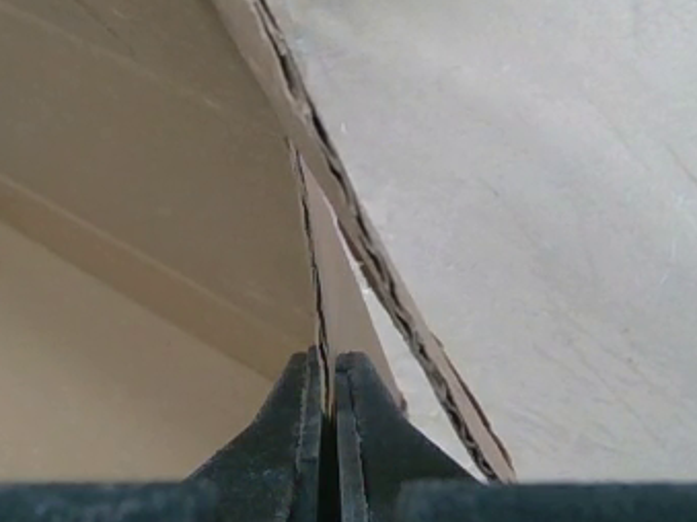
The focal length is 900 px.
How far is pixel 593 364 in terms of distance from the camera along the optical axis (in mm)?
345

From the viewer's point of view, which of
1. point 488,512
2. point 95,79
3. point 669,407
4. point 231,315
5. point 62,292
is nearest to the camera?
point 488,512

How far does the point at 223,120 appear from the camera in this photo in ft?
0.52

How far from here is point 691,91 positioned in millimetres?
387

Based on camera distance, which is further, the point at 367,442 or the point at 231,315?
the point at 231,315

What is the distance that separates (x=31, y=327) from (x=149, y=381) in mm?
57

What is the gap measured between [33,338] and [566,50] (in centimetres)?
26.4

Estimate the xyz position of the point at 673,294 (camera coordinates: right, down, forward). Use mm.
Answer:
(127, 13, 352)

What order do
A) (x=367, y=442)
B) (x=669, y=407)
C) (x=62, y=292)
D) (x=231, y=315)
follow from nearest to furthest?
1. (x=367, y=442)
2. (x=231, y=315)
3. (x=669, y=407)
4. (x=62, y=292)

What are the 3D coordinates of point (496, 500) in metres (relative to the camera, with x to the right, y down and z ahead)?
(0.006, 0.010, 0.038)

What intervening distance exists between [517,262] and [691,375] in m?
0.08

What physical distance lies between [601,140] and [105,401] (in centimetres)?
23.2

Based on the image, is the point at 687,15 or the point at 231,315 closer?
the point at 231,315

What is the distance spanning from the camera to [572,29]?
0.41 m

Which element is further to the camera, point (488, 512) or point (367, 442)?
point (367, 442)

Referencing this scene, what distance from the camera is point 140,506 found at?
0.04 m

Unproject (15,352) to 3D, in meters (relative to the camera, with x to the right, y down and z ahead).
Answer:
(-0.136, 0.037, 0.367)

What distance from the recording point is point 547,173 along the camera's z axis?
378 millimetres

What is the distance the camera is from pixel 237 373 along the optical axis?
1.157ft

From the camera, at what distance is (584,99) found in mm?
390

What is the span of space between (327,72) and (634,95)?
138 millimetres

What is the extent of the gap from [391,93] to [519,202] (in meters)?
0.08

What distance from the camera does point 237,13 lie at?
0.12 m
